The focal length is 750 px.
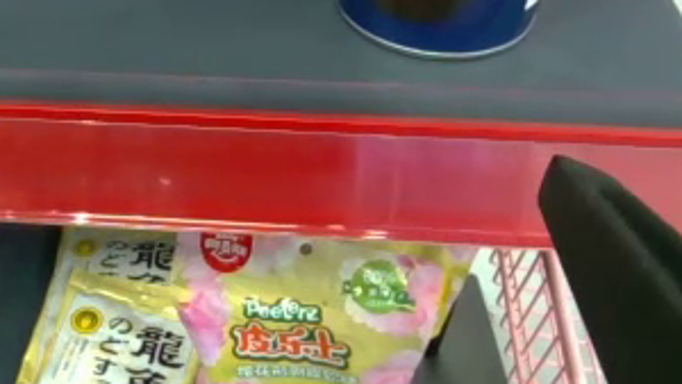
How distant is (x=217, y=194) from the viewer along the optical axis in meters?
0.232

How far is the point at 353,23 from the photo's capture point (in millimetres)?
252

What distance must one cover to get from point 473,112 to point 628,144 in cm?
4.5

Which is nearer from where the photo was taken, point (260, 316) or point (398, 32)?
point (398, 32)

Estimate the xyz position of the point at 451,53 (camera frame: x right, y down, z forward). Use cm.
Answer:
(3.3, -4.3, 24.5)

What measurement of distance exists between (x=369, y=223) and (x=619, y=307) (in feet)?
0.431

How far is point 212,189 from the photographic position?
231mm

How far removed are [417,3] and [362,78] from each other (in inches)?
1.07

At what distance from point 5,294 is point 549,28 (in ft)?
1.804

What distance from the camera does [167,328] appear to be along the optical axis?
0.612 m

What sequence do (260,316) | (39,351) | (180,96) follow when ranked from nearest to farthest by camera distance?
1. (180,96)
2. (260,316)
3. (39,351)

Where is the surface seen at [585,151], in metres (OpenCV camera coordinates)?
(0.070, -0.012, 0.240)

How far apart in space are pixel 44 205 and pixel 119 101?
0.042 meters

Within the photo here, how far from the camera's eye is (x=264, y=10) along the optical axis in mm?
255

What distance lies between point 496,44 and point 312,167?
70 mm

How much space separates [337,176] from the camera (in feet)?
0.771

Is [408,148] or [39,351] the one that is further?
[39,351]

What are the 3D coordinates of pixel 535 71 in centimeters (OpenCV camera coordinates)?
(5.7, -3.6, 24.3)

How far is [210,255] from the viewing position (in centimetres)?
48.6

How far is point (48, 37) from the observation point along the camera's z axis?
232 mm

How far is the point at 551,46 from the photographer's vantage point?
25.3 centimetres

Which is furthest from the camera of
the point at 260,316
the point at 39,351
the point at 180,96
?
the point at 39,351

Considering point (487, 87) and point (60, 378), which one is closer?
point (487, 87)
